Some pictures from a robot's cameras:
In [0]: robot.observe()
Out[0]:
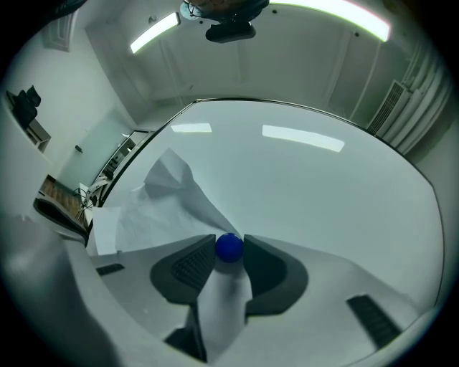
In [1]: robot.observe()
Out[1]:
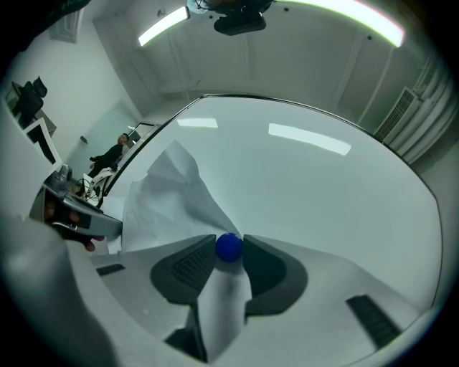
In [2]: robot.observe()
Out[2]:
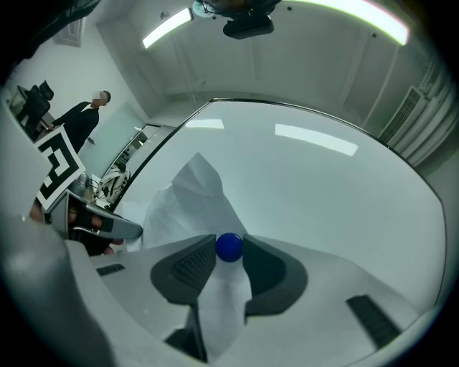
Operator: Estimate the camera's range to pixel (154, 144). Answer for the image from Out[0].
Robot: 23.3 cm
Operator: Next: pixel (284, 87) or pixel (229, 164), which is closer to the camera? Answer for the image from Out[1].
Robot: Pixel (229, 164)
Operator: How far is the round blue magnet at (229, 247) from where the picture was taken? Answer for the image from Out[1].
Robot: 10.1 cm
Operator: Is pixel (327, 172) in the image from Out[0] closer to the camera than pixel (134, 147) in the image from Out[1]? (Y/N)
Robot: Y
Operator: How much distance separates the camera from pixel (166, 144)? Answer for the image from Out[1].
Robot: 21.4 cm
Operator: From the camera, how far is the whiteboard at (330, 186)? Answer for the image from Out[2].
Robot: 12.9 cm
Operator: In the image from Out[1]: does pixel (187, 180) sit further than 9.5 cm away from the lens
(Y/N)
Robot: Y
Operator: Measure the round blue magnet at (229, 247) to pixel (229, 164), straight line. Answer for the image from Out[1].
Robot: 10.7 cm
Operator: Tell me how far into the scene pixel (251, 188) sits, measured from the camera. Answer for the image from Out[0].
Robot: 13.3 cm
